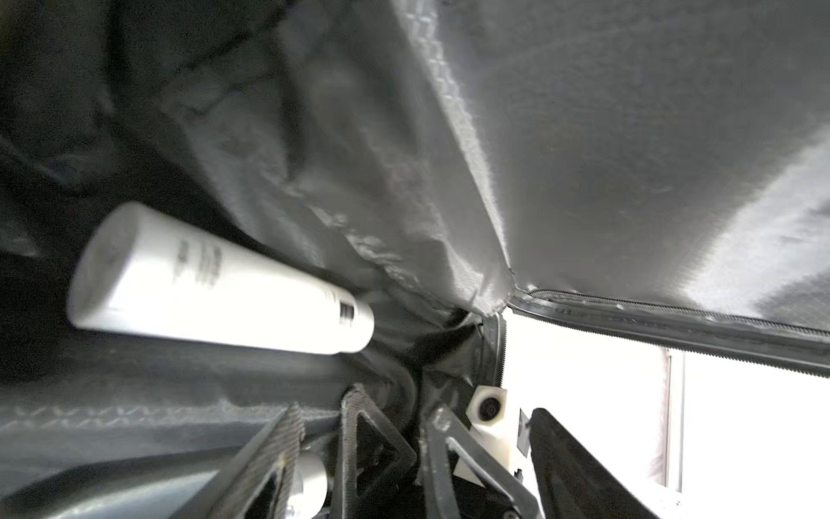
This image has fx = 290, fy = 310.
In a mirrored copy of this image, which would be further left, the white tube or the black-lined luggage?
Answer: the black-lined luggage
Scanning the image left to right, which of the black-lined luggage or the white tube would the arm reach last?
Answer: the black-lined luggage
